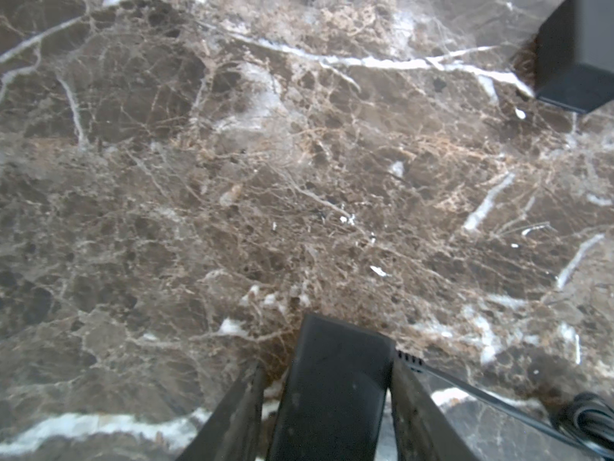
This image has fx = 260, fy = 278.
Operator: Can you tell me which is farther away, point (78,226) or point (398,398)?
Robot: point (78,226)
Operator: I want to know how far point (148,369) is from the camera. (Unit: centimeters) A rough figure will do. Leave out the unit.
Robot: 11
Operator: For this image, determine the depth of point (324,249). (Unit: centimeters) A rough figure will do. Leave out the unit.
Robot: 12
